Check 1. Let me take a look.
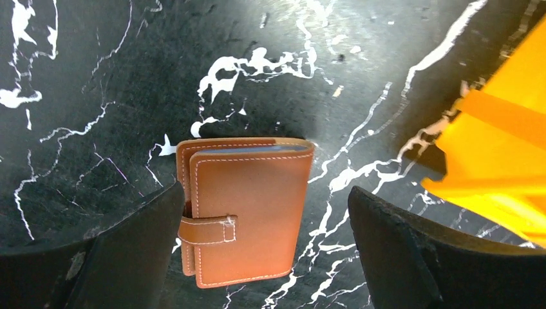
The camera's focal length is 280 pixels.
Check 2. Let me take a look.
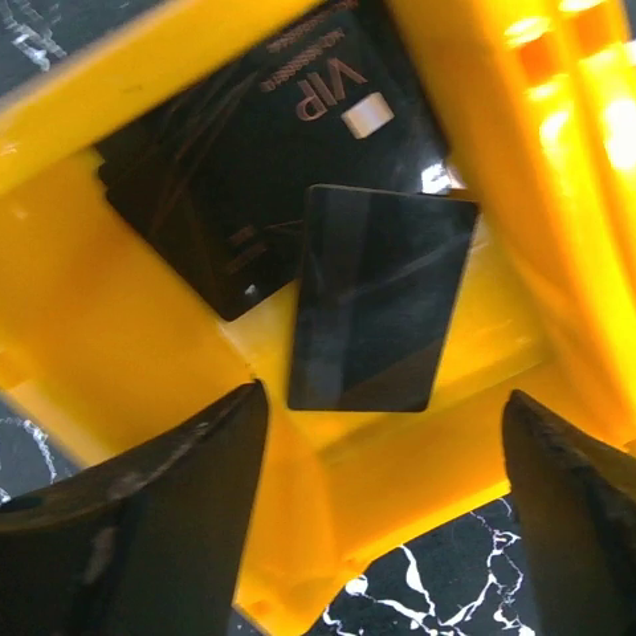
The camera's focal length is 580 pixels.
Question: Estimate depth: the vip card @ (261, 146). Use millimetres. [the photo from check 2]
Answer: The depth of the vip card @ (261, 146) is 160 mm.

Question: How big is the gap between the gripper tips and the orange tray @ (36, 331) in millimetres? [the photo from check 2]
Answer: Distance from the fingertips to the orange tray @ (36, 331): 78 mm.

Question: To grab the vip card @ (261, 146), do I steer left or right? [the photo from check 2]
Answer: With the gripper as reference, the vip card @ (261, 146) sits to the left.

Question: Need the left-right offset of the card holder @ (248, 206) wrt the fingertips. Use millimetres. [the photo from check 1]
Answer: The TCP must translate sideways to align with the card holder @ (248, 206), by 9 mm to the left.

